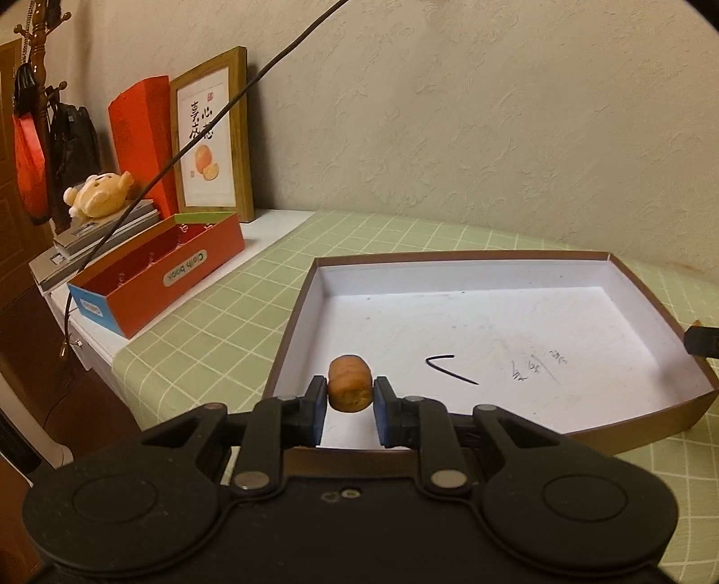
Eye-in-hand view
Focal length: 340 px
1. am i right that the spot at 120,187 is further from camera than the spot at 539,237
yes
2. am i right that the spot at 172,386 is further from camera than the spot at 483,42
no
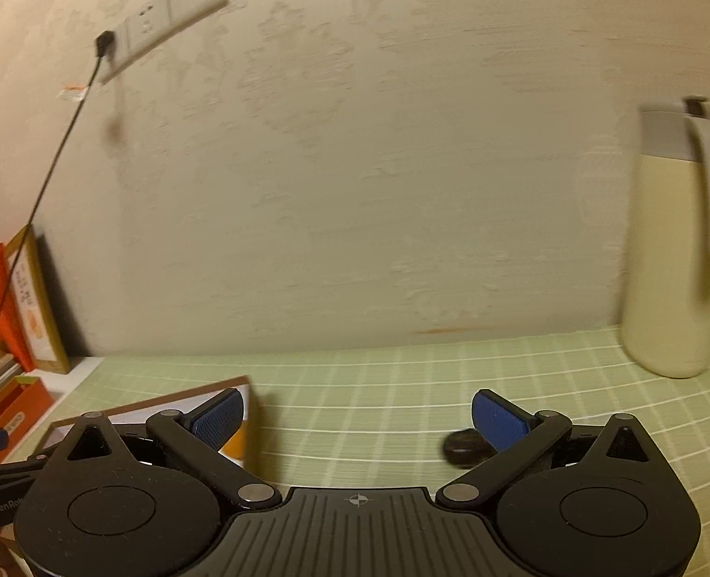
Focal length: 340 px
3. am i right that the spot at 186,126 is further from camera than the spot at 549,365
yes
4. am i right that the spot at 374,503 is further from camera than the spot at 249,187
no
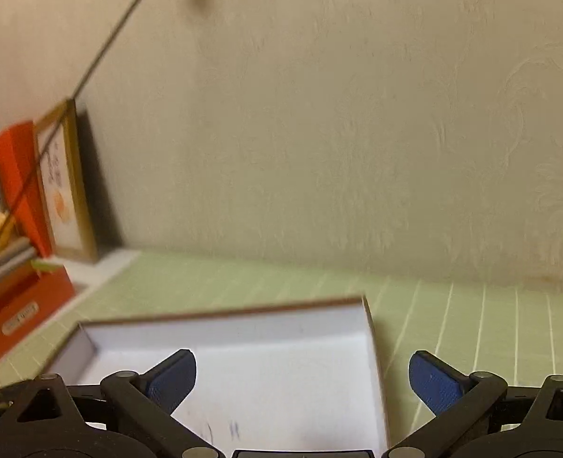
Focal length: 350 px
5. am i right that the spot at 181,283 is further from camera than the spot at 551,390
yes
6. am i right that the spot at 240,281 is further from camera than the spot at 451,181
yes
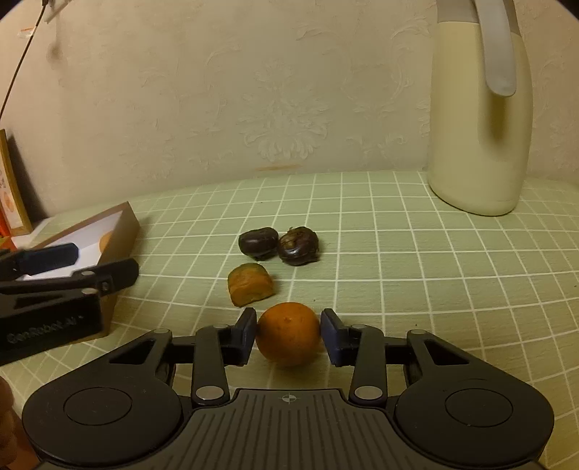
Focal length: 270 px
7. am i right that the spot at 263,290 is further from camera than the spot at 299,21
no
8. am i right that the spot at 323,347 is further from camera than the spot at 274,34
no
